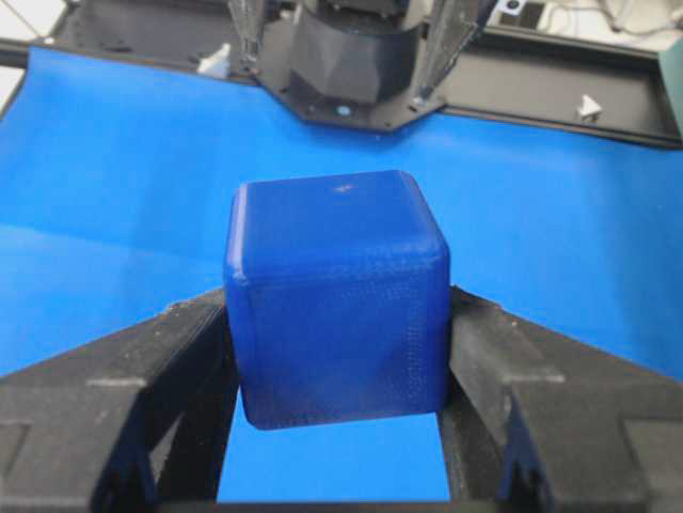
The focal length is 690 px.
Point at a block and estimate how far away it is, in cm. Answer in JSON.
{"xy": [336, 309], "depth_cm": 12.1}
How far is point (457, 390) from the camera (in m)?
0.132
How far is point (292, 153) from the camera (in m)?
0.617
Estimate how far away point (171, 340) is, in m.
0.109
